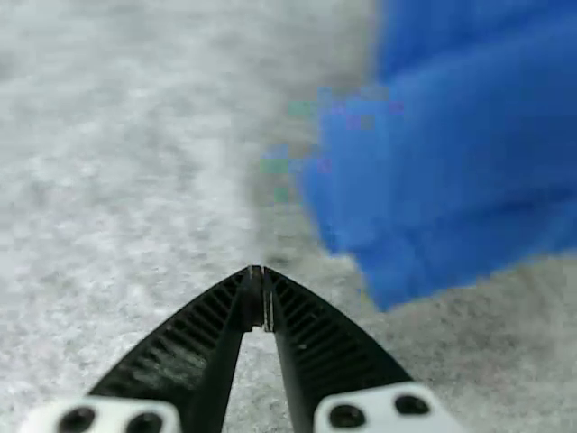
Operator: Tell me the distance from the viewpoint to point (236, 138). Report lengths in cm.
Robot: 11.1cm.
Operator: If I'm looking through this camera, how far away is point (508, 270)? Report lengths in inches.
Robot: 5.1in.
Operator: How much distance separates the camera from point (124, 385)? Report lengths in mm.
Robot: 81mm.
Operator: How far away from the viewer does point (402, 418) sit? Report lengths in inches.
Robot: 2.8in.
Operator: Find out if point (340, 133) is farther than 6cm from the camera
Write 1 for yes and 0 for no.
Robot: 1
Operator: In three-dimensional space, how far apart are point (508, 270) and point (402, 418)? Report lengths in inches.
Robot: 3.1in.
